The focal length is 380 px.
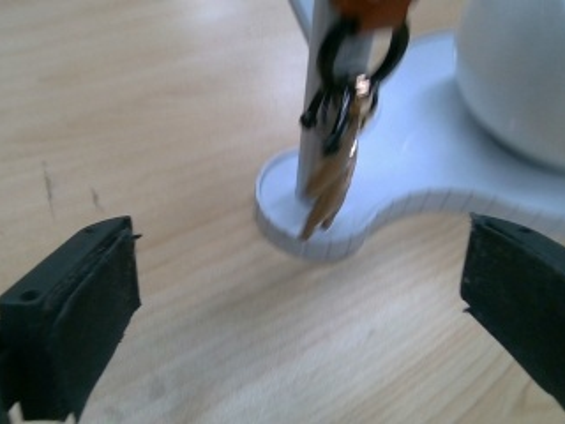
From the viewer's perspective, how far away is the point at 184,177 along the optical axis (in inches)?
7.88

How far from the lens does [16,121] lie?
21.9cm

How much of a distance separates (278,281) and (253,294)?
1.2 centimetres

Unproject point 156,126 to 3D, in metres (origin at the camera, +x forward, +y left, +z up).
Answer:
(0.224, 0.075, 0.051)

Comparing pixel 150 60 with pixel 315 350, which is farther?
pixel 150 60

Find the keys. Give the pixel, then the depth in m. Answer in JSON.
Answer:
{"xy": [338, 151], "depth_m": 0.132}

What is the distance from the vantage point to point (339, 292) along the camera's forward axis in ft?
0.547

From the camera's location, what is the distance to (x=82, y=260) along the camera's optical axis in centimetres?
7.1

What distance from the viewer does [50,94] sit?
0.774ft

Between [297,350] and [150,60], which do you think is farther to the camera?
[150,60]

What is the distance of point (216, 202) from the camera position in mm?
192

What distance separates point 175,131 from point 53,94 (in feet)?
0.295

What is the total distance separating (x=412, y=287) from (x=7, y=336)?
0.496 ft

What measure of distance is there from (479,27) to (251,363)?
17.5 centimetres

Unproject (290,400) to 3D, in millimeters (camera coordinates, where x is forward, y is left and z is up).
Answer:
(139, -3, -68)

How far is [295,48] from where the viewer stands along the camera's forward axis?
0.928ft

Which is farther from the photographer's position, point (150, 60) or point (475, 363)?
point (150, 60)

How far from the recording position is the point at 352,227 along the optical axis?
0.563 ft
